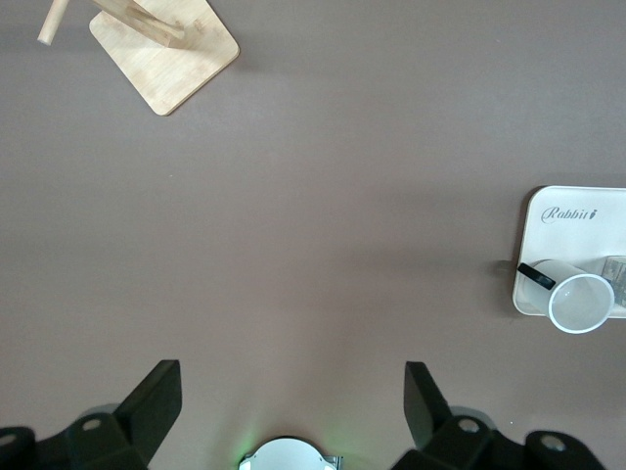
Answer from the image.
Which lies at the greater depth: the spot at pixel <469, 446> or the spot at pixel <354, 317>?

The spot at pixel <354, 317>

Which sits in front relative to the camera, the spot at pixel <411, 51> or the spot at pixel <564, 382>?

The spot at pixel <411, 51>

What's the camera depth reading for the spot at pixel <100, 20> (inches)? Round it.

21 inches

